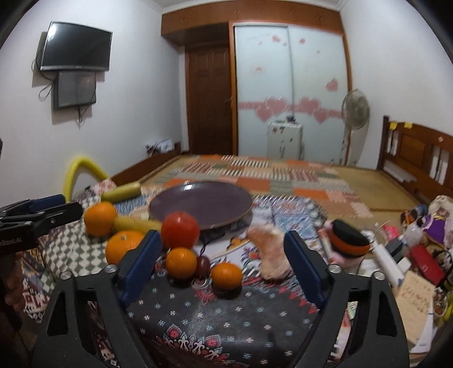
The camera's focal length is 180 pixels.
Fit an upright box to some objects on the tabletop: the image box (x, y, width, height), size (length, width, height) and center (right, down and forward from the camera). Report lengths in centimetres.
- orange fruit: [211, 262, 31, 28], [3.2, 2.5, 2.5], [0.1, 10.3, 16.9] cm
- orange fruit: [166, 247, 31, 33], [3.2, 2.5, 3.5], [-4.9, 9.4, 17.7] cm

